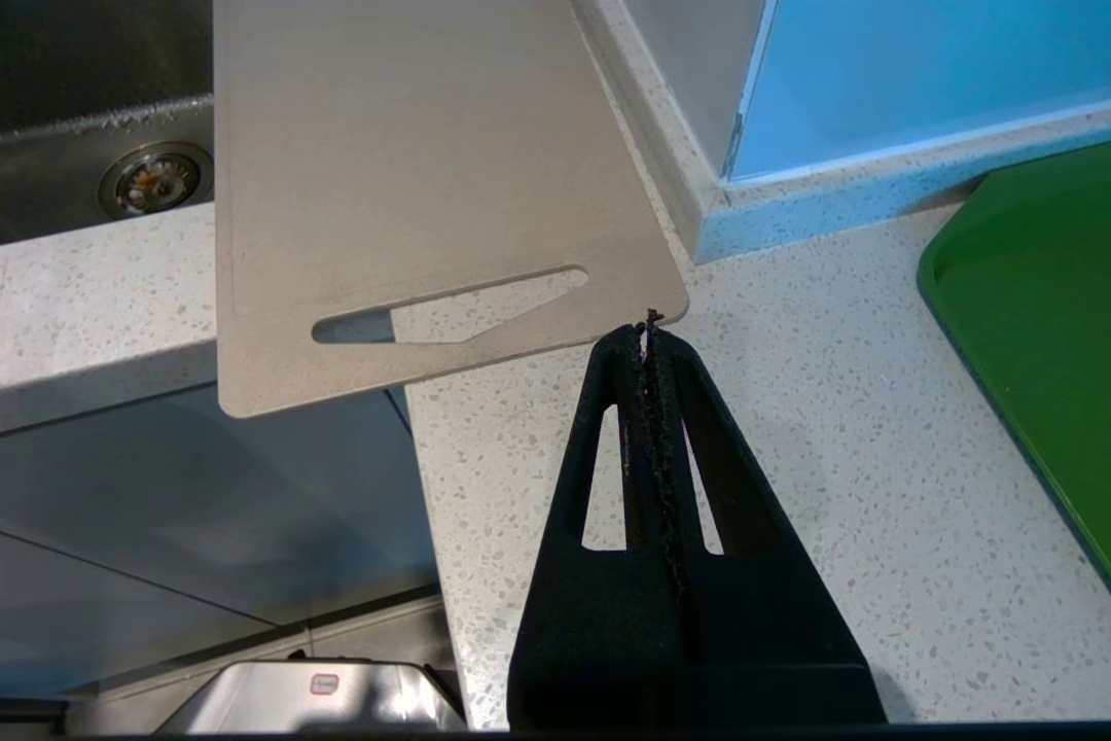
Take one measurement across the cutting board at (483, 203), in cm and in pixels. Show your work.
True span ≈ 27.5 cm
Edges: (216, 208), (647, 200)
Span in the image = √((647 - 216)² + (208 - 200)²) = 431 px
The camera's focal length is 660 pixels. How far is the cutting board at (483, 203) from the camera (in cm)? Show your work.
Depth = focal length × true span / span in the image = 660 × 27.5 / 431 = 42.1 cm
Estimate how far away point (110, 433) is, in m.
0.449
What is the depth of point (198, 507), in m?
0.605
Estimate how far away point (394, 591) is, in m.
1.090
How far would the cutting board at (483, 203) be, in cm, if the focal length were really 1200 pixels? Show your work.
Depth = focal length × true span / span in the image = 1200 × 27.5 / 431 = 76.6 cm
